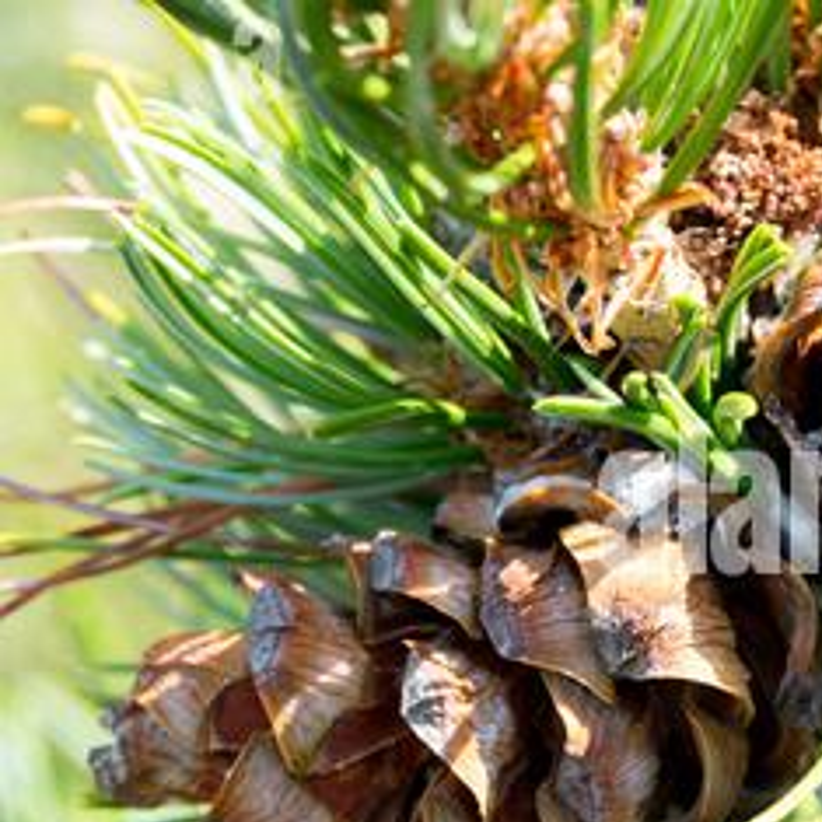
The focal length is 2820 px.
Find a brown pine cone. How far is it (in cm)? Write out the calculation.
Position in the image: (477, 718)
Edge pixels: (99, 788), (820, 648)
Span in the image = √((820 - 99)² + (788 - 648)²) = 734 px
True span ≈ 6.8 cm
Distance from the camera = focal length × true span / span in the image = 2820 × 6.8 / 734 = 26.1 cm
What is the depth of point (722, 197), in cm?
26.3
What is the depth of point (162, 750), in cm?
26.9
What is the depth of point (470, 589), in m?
0.261
